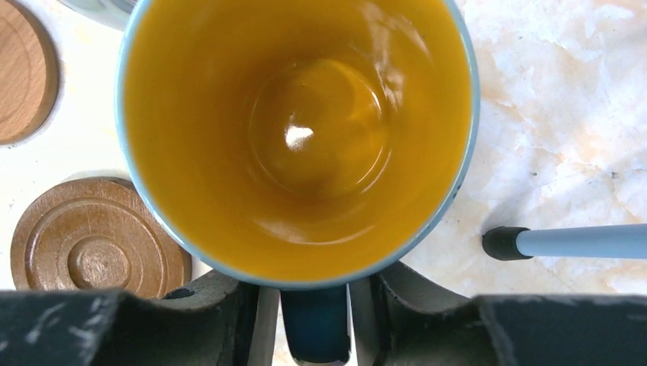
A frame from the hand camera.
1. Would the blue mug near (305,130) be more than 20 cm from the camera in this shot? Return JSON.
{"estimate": false}
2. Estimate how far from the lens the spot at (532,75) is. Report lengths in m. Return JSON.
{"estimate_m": 0.188}
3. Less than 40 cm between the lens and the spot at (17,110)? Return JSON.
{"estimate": true}
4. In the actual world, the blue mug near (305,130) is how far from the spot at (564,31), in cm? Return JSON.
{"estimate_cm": 17.1}
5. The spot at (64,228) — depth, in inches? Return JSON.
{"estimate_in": 7.9}
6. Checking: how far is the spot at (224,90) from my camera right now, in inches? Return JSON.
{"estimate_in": 4.1}
